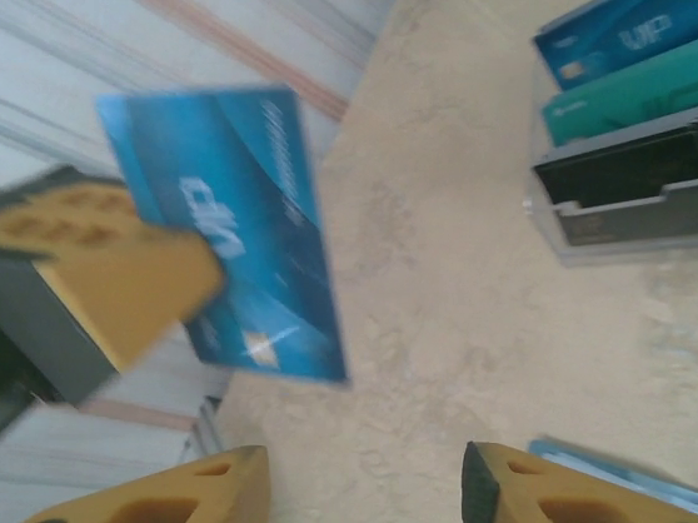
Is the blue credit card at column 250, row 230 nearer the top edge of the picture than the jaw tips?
Yes.

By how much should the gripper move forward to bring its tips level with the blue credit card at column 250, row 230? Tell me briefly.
Roughly 48 millimetres ahead of the tips.

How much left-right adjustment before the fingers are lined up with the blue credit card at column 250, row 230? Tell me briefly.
Just about 30 millimetres left.

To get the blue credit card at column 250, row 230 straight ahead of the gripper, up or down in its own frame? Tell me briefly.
Move up.

